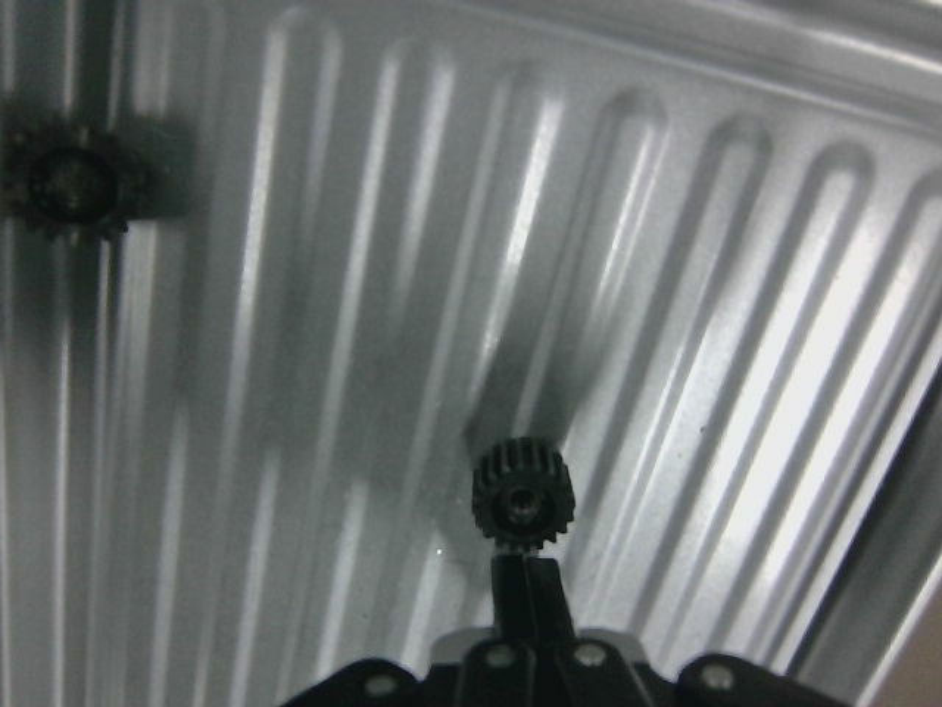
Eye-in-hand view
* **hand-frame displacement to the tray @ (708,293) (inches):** 1.4 right / 2.8 up / 0.6 back
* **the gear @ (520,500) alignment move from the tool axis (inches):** 0.1 left / 1.1 up
